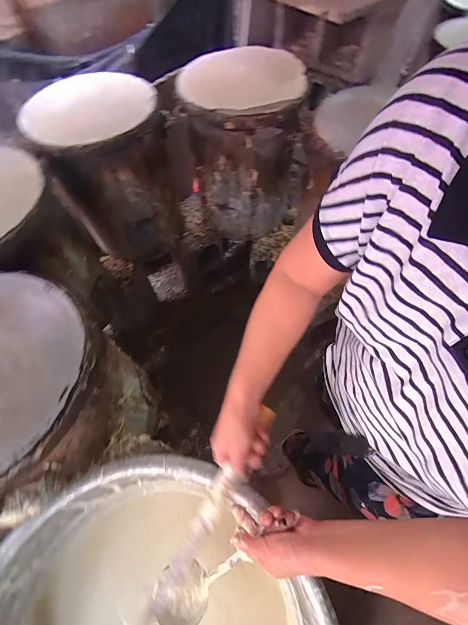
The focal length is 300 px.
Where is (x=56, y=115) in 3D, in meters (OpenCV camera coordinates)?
(-0.463, -0.513, 0.776)

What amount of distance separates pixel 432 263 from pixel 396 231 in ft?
0.14

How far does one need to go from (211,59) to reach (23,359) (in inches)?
39.62

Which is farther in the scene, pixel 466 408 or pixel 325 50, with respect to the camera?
pixel 325 50

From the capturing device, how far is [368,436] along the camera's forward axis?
1.242 ft

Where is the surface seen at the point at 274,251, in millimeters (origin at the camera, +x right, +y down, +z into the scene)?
(163, -247, 1202)

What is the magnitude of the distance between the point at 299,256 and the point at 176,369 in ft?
3.68

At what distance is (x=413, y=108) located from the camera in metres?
0.21

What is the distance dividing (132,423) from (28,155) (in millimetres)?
705

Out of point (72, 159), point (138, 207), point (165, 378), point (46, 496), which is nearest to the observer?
point (46, 496)

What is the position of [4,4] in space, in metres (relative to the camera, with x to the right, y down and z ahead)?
(-0.900, -1.206, 1.166)

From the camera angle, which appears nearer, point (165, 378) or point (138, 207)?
point (138, 207)

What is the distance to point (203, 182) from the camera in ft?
3.55

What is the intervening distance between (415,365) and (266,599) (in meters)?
0.61

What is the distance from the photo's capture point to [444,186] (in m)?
0.20

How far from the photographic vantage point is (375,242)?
0.27 meters

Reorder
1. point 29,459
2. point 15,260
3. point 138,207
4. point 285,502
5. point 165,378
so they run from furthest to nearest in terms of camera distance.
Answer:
point 165,378, point 285,502, point 138,207, point 15,260, point 29,459

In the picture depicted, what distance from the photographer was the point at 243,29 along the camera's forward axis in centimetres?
108.5

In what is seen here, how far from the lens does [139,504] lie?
0.72 m

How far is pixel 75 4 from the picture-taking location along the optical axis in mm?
1236

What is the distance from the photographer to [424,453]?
272mm

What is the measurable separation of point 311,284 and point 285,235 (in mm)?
903

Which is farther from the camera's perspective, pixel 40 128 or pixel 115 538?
pixel 40 128
